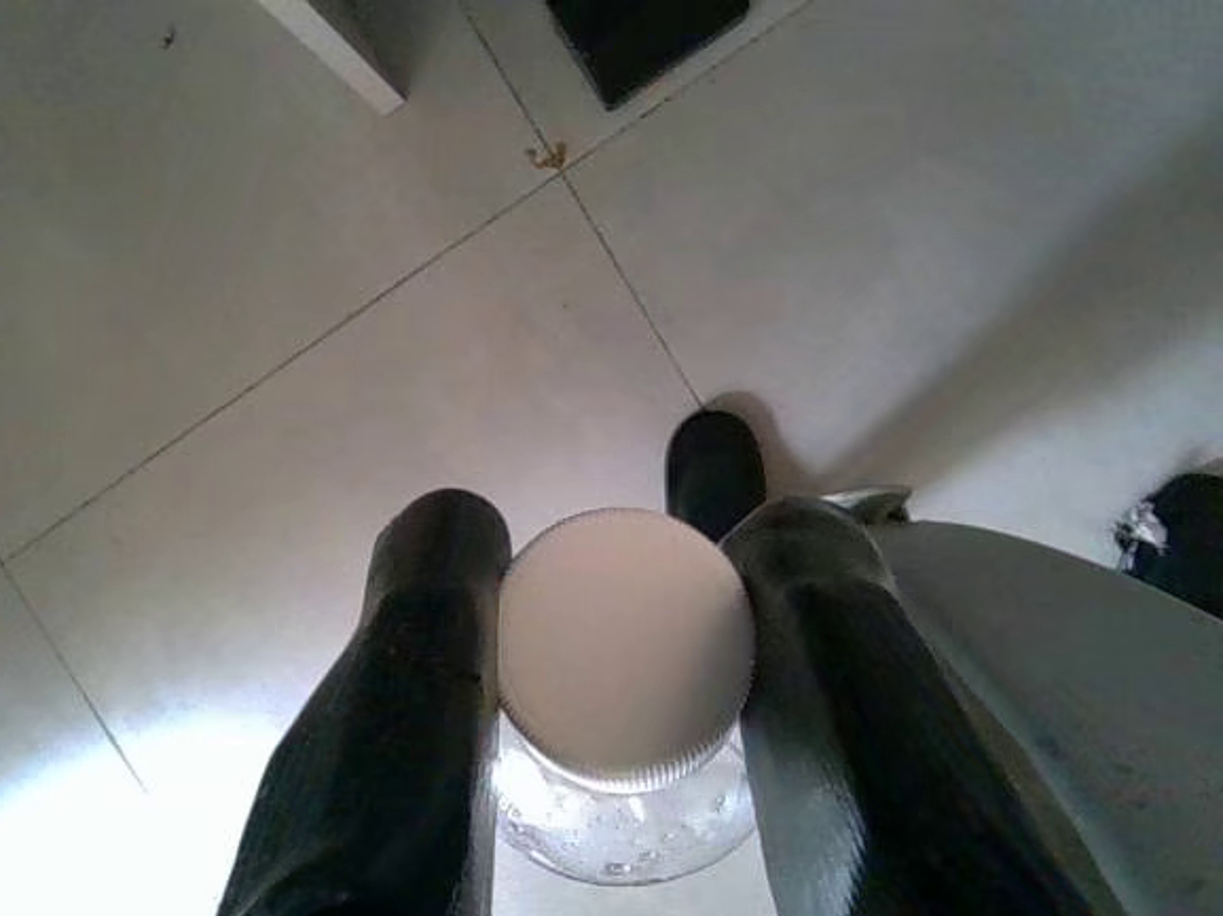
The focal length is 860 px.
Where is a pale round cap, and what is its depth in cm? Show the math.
Location: (623, 608)
Edges: (625, 510), (625, 790)
Apparent span = 790 − 510 = 280 px
Physical span ≈ 2.8 cm
Distance = focal length × physical span ÷ apparent span = 860 × 2.8 ÷ 280 = 8.6 cm
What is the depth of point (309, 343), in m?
0.65
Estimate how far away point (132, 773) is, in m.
0.74
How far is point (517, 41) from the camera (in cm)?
60.0
